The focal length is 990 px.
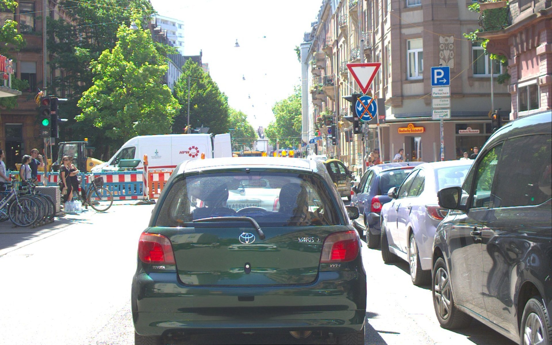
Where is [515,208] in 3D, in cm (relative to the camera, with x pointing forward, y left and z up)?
(677, -166, -27)

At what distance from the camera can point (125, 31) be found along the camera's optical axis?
60.4m

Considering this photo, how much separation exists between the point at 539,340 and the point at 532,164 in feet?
3.99

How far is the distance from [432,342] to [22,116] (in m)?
54.7

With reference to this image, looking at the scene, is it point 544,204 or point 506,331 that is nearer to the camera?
point 544,204

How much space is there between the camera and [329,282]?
6.54m

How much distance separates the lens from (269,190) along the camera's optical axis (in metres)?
8.98

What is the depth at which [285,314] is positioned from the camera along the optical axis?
6.51 m

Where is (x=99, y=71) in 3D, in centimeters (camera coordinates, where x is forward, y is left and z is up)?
(6292, 1114, 622)

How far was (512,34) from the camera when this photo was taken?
25329 mm

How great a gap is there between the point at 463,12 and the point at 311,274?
42.6 metres

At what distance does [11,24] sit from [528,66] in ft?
135

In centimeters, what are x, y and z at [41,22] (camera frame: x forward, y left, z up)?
(6061, 1431, 896)

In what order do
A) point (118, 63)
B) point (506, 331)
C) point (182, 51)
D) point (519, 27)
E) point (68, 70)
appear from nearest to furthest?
point (506, 331)
point (519, 27)
point (118, 63)
point (68, 70)
point (182, 51)

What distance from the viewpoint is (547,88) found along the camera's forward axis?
22.6m

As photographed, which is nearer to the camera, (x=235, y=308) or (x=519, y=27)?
(x=235, y=308)

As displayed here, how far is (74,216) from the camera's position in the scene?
27241 millimetres

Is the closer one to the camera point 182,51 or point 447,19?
point 447,19

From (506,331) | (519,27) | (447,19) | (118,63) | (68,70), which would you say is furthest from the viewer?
(68,70)

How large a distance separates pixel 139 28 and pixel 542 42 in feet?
134

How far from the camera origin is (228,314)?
650 cm

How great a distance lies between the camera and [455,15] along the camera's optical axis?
1864 inches

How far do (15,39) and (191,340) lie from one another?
50.5 meters
